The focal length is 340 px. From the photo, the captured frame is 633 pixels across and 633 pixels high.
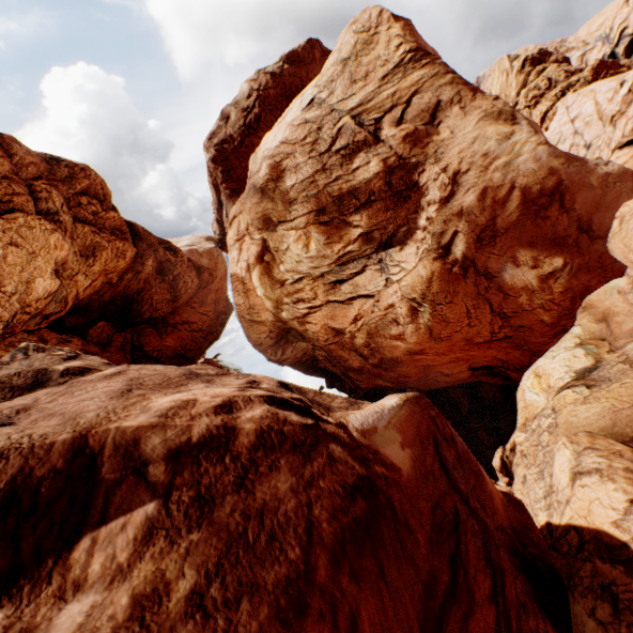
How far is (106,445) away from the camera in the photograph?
3.93 m

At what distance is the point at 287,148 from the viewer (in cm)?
2419

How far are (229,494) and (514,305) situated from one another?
19822mm

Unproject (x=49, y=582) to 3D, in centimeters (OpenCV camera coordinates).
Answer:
(-244, 243, 313)

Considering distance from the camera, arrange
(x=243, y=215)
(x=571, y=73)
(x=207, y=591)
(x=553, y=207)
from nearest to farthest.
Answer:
(x=207, y=591)
(x=553, y=207)
(x=243, y=215)
(x=571, y=73)

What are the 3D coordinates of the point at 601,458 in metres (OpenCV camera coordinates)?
(7.04, 3.51, 8.22)

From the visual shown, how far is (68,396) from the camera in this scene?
18.8 ft

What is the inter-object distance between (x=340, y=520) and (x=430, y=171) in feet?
69.4

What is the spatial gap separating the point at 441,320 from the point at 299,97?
2252cm

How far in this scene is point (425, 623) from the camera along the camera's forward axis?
387 centimetres

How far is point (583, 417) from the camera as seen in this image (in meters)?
11.3

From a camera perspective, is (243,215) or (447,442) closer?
(447,442)

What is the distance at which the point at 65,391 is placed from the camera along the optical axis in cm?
593

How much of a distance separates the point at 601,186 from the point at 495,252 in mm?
5701

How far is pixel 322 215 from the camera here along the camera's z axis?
2322 centimetres

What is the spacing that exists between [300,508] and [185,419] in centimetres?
187

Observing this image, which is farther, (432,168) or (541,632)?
(432,168)

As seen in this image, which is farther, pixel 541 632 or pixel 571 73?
pixel 571 73

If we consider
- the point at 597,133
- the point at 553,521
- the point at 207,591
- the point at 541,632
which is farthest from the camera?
the point at 597,133

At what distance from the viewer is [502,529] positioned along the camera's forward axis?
770 centimetres

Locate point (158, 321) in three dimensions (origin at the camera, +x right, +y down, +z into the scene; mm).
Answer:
(-17845, 588, 39190)

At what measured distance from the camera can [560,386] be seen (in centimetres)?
1291

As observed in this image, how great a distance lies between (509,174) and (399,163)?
6287mm
